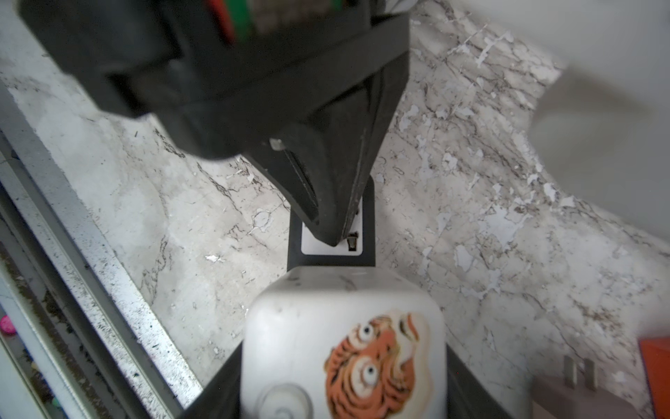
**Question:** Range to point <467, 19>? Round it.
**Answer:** I'd say 19cm.

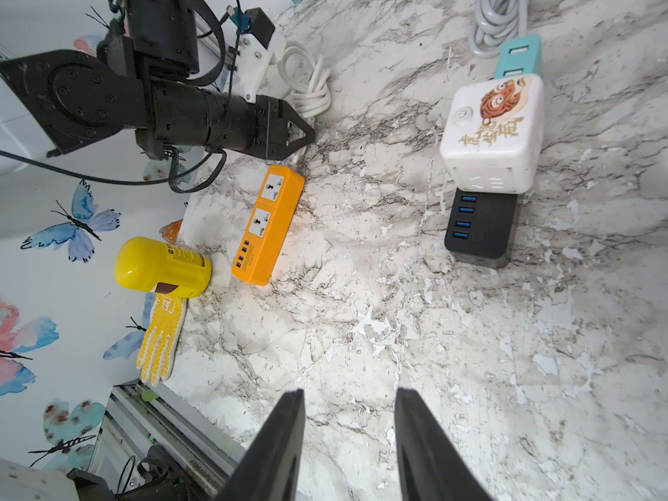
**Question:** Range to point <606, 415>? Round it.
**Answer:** I'd say 19cm.

